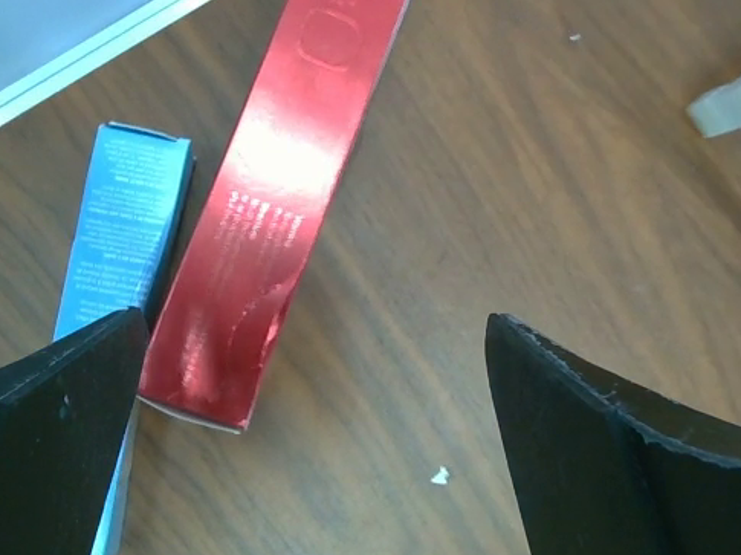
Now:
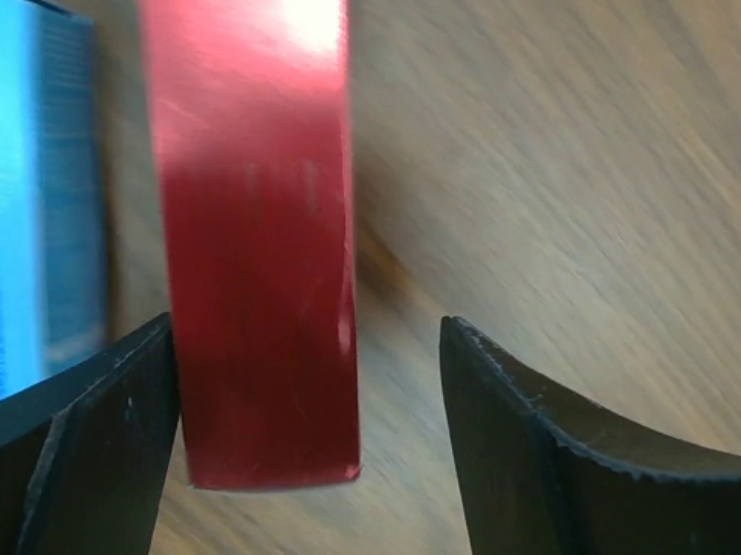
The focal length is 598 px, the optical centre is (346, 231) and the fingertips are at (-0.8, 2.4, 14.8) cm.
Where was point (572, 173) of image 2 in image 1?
[517, 279]
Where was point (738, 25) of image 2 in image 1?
[617, 201]
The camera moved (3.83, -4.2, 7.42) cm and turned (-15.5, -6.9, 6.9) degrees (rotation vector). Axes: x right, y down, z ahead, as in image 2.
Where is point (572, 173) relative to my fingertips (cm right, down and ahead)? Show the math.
In image 1: (517, 279)
Lens distortion: small
Without the rotation = (517, 279) rotated by (15.5, 6.9, -6.9) degrees = (598, 87)
Shift in y = 87 - 173 = -86 px
Pixels from centre = 87 - 231 = -144 px
Depth = (focal length * move down - pixels from centre * move ahead) / shift = (598 * (-4.2) - (-144) * 7.42) / (-86) = (-2511.6 - (-1068.48)) / (-86) = -1443.12 / (-86) = 16.8 cm
Right of the camera = (x - centre x) * depth / focal length = (572 - 346) * 16.8 / 598 = 6.3 cm
Down from the camera = (y - centre y) * depth / focal length = (173 - 231) * 16.8 / 598 = -1.6 cm
From the fingertips = (right, down, depth) - fingertips = (6.3, -1.6, 16.8) - (-0.8, 2.4, 14.8) = (7.1, -4.0, 2.0) cm
Between the fingers? no
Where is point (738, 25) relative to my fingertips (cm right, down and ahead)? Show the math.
In image 1: (617, 201)
Lens distortion: small
Without the rotation = (617, 201) rotated by (15.5, 6.9, -6.9) degrees = (713, -18)
Shift in y = -18 - 25 = -43 px
Pixels from centre = -18 - 231 = -249 px
Depth = (focal length * move down - pixels from centre * move ahead) / shift = (598 * (-4.2) - (-249) * 7.42) / (-43) = (-2511.6 - (-1847.58)) / (-43) = -664.02 / (-43) = 15.4 cm
Right of the camera ~ 10.3 cm
Down from the camera ~ -5.4 cm
From the fingertips = (right, down, depth) - fingertips = (10.3, -5.4, 15.4) - (-0.8, 2.4, 14.8) = (11.1, -7.8, 0.6) cm
Between the fingers? no
